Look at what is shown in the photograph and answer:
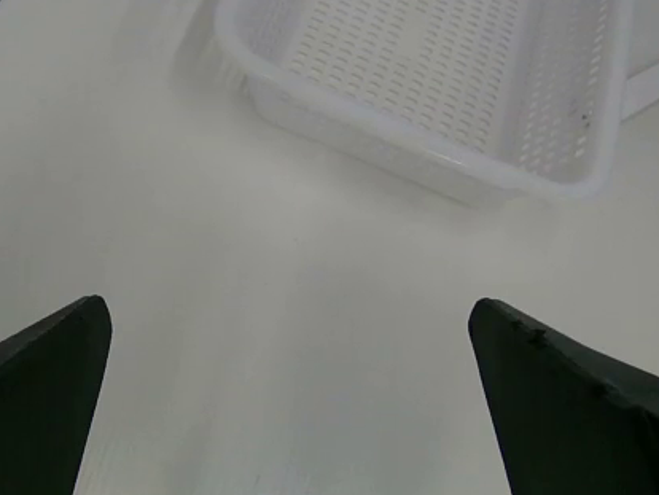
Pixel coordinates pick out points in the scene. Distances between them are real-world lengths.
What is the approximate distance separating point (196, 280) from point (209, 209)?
2.06 inches

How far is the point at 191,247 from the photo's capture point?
1.351 ft

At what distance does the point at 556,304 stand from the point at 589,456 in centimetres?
39.4

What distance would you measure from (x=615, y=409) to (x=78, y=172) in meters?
0.390

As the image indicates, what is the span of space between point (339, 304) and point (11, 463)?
0.331 metres

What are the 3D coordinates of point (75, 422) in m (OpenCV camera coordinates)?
(-0.053, 0.037, 0.127)

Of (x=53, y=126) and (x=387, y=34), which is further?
(x=387, y=34)

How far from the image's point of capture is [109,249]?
39.7 cm

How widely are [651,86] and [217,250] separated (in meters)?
0.411

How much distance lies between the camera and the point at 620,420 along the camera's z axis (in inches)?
3.46

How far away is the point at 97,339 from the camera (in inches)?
5.57

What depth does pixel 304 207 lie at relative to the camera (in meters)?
0.444

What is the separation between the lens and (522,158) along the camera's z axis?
47.1cm

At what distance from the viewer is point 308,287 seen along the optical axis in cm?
42.3

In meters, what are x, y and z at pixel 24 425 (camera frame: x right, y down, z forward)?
(-0.052, 0.030, 0.103)

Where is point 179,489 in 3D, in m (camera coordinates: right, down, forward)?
(-0.088, 0.141, 0.360)

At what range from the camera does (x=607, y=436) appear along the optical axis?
91 mm

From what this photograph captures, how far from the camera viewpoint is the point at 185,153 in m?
0.435

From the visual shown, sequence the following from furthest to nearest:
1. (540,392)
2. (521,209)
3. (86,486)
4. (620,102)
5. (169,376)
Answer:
(521,209) → (620,102) → (169,376) → (86,486) → (540,392)

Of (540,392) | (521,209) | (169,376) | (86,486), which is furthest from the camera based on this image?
(521,209)

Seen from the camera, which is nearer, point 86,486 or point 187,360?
point 86,486

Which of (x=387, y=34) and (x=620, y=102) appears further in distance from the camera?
(x=387, y=34)

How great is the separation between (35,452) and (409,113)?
427 mm
